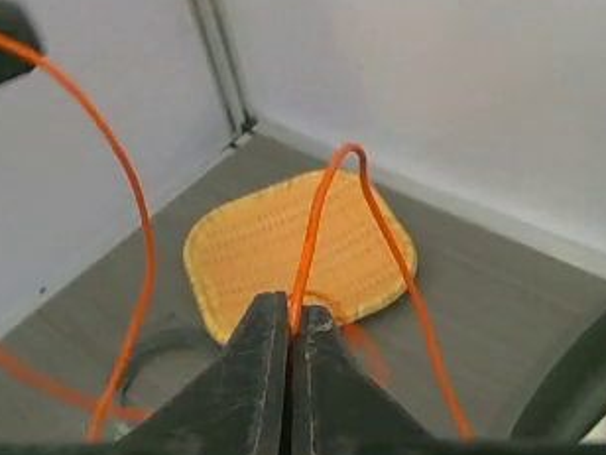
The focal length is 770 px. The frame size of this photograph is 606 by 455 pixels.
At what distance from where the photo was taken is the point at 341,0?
2.344ft

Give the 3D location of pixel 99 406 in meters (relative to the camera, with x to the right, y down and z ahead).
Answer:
(-0.170, 0.150, 0.644)

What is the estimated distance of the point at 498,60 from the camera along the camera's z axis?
2.066 feet

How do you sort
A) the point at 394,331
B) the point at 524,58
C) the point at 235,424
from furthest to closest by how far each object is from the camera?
1. the point at 394,331
2. the point at 524,58
3. the point at 235,424

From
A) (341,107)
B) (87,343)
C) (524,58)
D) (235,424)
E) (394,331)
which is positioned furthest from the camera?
(341,107)

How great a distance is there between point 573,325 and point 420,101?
9.78 inches

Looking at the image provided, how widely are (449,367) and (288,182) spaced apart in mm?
264

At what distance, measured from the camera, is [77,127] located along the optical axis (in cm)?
80.1

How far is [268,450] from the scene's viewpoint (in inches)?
3.06

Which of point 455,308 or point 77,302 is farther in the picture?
point 77,302

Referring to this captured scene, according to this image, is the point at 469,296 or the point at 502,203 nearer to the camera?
the point at 469,296

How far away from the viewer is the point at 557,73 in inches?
23.53

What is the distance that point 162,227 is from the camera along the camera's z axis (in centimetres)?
81.6

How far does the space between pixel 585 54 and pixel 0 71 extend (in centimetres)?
49.9

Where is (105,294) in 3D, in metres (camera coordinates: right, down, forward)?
(-0.194, 0.066, 0.759)

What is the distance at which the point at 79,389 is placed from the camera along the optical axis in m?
0.680

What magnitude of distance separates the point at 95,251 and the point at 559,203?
0.477 meters

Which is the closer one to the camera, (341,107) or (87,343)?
(87,343)

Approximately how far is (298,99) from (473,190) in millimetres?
231

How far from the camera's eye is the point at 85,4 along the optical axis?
75.5cm

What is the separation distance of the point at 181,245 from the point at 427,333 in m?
0.284

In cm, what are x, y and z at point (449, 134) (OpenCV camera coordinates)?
(13.8, -8.7, 72.7)

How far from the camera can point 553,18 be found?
57.1cm
